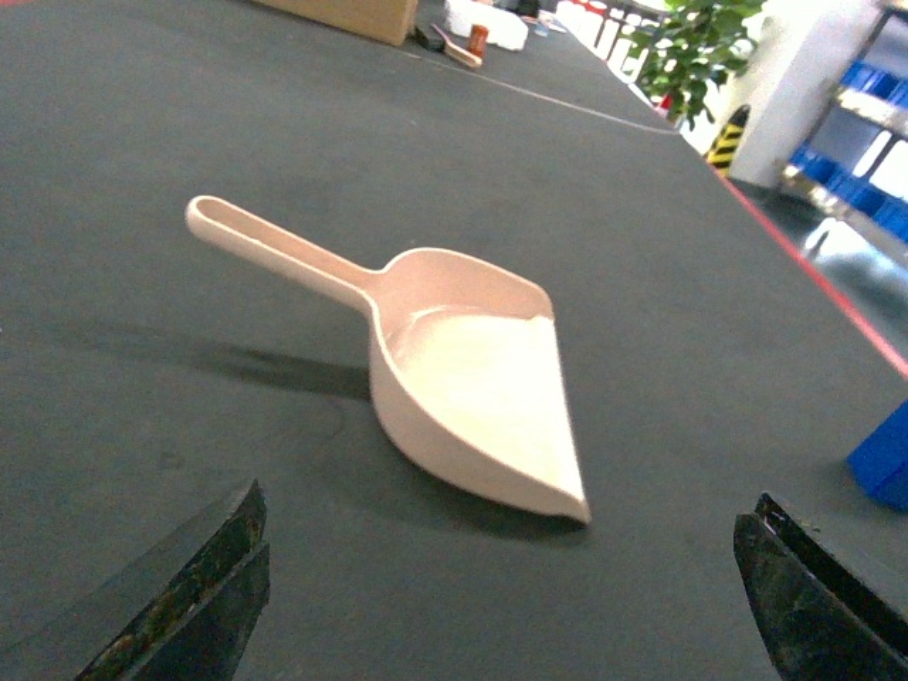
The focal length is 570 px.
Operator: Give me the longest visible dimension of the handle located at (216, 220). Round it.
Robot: 12 centimeters end to end.
